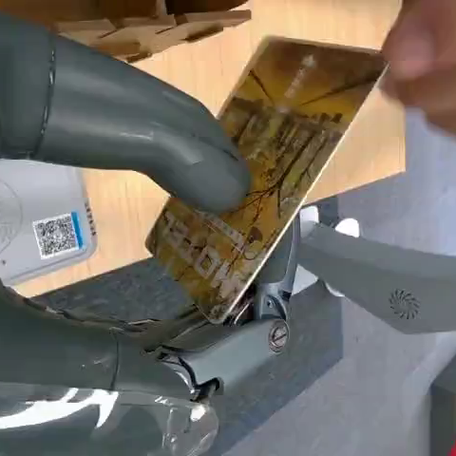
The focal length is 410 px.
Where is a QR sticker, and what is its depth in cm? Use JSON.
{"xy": [54, 230], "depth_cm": 23.4}
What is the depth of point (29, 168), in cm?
22.1
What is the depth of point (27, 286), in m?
0.236
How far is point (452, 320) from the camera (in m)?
1.093
